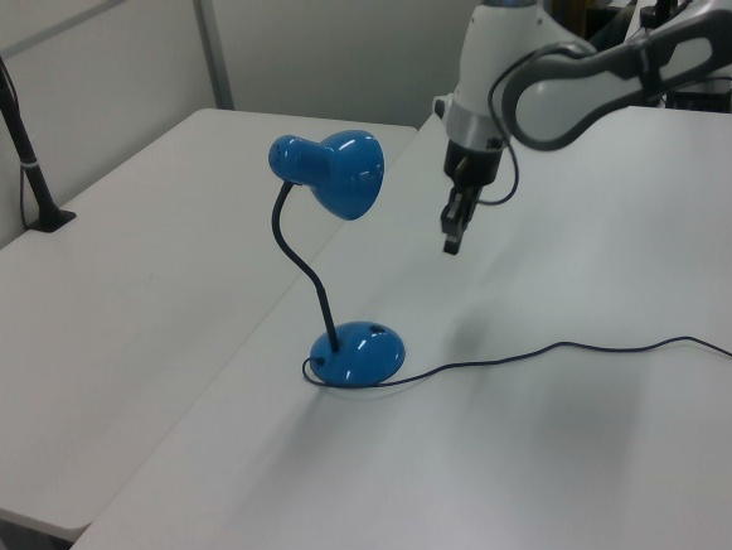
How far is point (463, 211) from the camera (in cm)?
106.5
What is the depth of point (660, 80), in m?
0.815
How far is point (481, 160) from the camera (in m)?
1.009
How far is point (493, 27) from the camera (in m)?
0.907
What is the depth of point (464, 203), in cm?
104.6
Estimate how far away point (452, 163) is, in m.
1.026
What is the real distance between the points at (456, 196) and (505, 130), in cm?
11.2
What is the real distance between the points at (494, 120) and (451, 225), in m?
0.158
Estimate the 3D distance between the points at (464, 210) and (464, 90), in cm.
16.9
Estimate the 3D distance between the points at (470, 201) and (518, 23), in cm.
24.9
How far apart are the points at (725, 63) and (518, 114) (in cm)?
21.8
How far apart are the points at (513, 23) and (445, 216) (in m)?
0.262
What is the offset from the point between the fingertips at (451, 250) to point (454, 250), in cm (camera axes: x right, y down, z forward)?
0.3, 0.1, -1.7
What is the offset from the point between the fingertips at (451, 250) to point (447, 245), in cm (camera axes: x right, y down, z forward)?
-0.7, -0.6, -1.8
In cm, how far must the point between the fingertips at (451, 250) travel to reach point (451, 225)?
8.5
